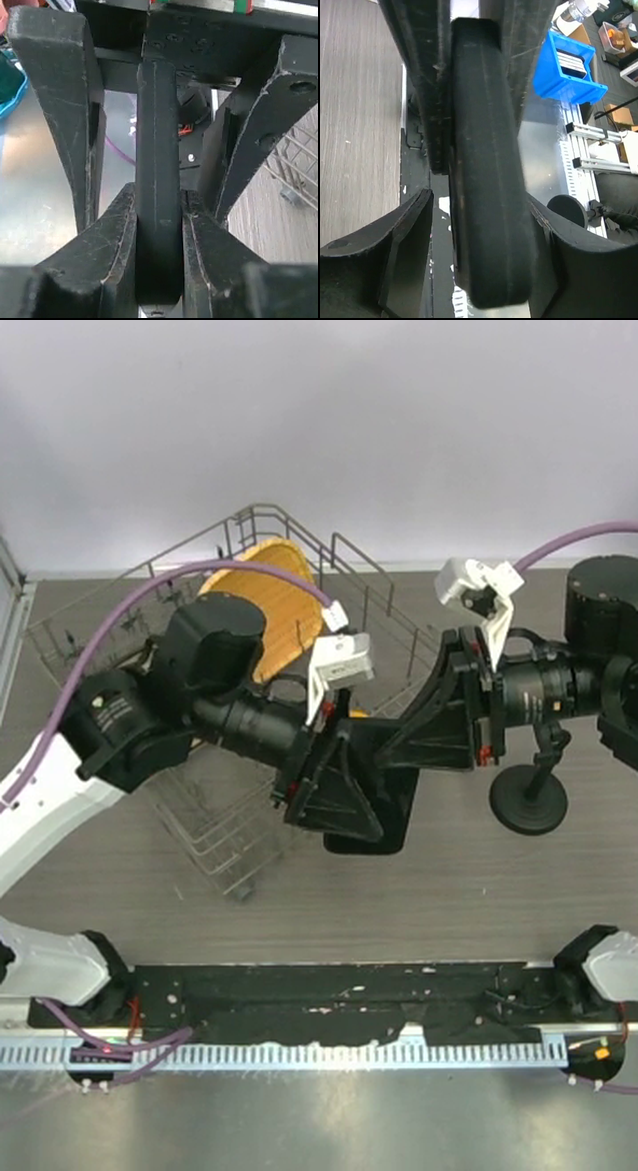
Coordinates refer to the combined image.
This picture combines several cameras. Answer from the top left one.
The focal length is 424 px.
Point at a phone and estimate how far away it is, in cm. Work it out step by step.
Position in the image: (157, 135)
Endpoints: (156, 58), (160, 310)
Size in the image = √((160 − 156)² + (310 − 58)²) = 252 px
Physical size ≈ 7.5 cm
Distance = focal length × physical size ÷ size in the image = 424 × 7.5 ÷ 252 = 12.6 cm
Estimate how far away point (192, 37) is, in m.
0.134
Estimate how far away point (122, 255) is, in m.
0.085
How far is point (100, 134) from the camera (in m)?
0.166
